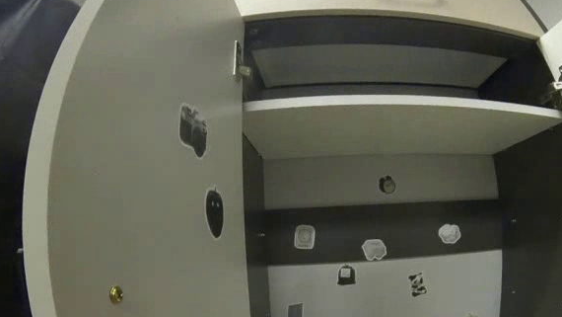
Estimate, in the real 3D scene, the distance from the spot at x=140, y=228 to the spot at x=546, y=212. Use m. 0.554m
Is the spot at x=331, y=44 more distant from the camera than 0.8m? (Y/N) N
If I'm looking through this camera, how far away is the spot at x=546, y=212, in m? 0.373m
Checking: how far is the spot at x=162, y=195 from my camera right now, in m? 0.159m
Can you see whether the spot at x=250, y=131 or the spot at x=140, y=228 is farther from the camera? The spot at x=250, y=131
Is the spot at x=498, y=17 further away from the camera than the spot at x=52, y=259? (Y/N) Y
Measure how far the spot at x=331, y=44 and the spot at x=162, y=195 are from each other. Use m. 0.435m
